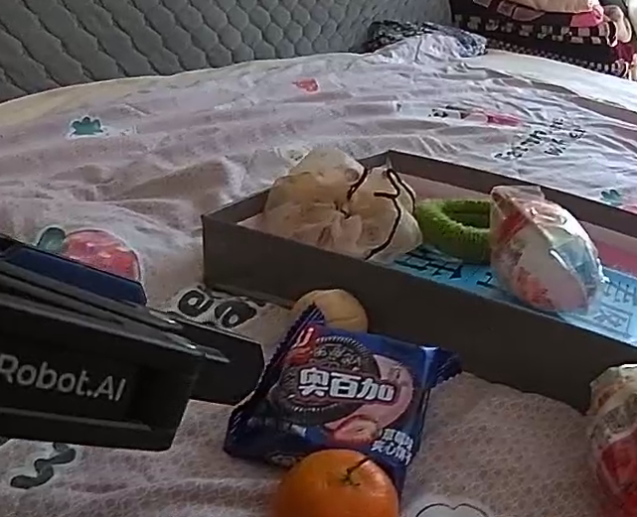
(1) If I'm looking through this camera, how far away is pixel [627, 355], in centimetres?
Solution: 21.6 centimetres
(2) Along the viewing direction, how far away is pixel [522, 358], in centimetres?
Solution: 24.1 centimetres
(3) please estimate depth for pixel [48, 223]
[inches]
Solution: 14.3 inches
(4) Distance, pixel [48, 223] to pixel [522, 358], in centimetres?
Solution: 29.2 centimetres
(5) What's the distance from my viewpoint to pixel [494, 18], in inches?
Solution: 75.7 inches
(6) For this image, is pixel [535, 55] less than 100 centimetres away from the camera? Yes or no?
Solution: no
